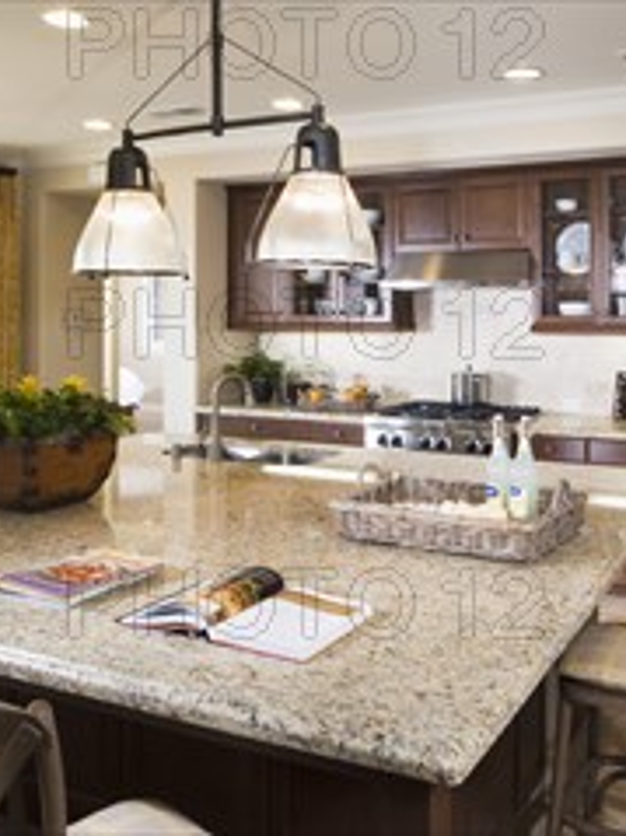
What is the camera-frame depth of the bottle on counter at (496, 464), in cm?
213.7
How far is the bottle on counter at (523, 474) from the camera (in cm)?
205.9
